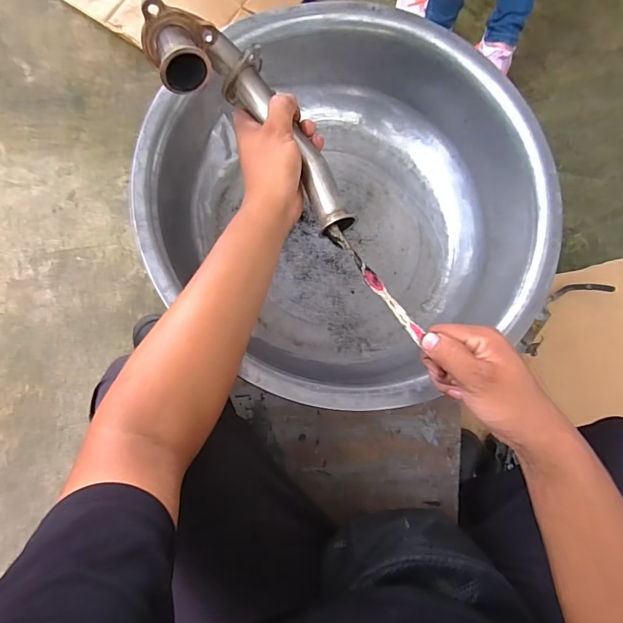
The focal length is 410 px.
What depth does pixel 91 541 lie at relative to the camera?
8.53 inches

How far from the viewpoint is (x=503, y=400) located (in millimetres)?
327

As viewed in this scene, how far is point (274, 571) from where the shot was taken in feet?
1.296

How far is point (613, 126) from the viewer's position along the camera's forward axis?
119.2cm

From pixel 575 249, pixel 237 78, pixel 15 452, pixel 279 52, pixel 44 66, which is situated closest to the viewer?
pixel 237 78

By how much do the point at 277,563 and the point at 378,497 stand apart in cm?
22.1

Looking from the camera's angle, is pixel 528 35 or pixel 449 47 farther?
pixel 528 35

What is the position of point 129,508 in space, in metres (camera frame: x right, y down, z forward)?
(-0.112, 0.121, 0.246)

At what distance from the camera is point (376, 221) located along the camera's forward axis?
650mm

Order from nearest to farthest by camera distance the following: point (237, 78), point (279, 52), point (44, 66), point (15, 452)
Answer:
point (237, 78), point (279, 52), point (15, 452), point (44, 66)

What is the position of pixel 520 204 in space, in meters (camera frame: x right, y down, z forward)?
(0.275, -0.141, 0.561)

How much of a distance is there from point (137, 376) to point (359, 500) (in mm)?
396

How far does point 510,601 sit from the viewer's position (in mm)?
386

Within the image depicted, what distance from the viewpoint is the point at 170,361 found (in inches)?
12.61

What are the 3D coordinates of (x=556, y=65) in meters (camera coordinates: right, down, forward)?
(0.696, -0.700, 1.232)

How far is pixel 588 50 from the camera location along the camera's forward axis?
49.01 inches

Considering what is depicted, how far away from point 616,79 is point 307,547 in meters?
1.477

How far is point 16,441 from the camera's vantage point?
2.747 ft

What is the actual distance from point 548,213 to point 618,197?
0.852 meters

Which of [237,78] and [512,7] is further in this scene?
[512,7]

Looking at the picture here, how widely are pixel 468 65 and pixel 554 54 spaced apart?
0.949m

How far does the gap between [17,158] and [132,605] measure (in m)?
1.068

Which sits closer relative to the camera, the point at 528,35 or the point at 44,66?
the point at 44,66
